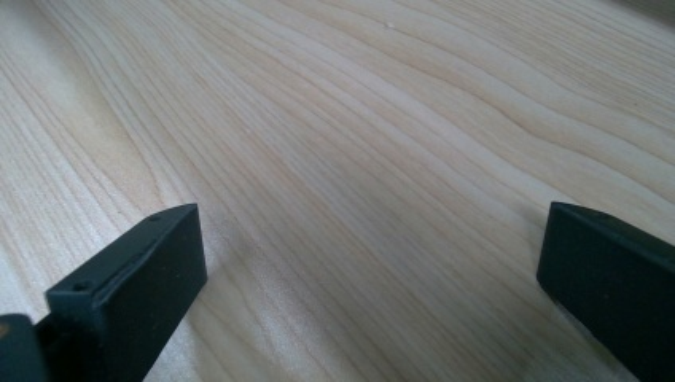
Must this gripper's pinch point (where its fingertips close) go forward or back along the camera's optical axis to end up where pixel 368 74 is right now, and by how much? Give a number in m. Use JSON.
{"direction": "forward", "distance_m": 0.034}

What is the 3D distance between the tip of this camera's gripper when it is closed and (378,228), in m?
0.008

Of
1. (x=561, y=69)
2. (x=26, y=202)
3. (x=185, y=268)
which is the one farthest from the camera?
(x=561, y=69)

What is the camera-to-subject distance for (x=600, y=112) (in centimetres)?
13.7

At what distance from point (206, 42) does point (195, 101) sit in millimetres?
35

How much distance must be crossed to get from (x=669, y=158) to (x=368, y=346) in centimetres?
13.0

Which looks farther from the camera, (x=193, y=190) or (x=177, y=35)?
(x=177, y=35)

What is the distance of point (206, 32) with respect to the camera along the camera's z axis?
0.521 ft

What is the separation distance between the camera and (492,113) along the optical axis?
0.448 ft

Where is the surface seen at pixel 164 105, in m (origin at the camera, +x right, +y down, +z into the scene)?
(-0.069, -0.034, 0.138)

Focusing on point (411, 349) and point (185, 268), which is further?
point (411, 349)

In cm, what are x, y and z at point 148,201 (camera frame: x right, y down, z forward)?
(-6.5, 0.4, 11.9)

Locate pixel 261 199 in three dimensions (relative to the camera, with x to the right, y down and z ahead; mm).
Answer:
(-26, 3, 119)

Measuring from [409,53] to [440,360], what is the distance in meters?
0.12

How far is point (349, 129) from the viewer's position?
0.436 ft

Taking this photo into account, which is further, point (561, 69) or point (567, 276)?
point (561, 69)

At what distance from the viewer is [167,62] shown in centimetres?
14.9

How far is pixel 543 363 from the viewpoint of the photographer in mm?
96

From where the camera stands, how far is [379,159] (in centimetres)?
12.7

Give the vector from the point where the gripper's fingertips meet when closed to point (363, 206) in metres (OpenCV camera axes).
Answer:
(0.000, -0.001, 0.006)

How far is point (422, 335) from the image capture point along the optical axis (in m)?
0.10

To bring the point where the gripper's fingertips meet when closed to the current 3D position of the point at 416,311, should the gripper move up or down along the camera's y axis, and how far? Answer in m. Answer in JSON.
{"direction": "down", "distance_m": 0.029}

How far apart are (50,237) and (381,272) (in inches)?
4.26

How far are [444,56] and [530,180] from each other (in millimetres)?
66

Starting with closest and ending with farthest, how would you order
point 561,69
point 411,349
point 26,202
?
point 411,349
point 26,202
point 561,69

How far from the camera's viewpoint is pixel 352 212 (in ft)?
0.38

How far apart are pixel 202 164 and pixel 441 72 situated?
0.341ft
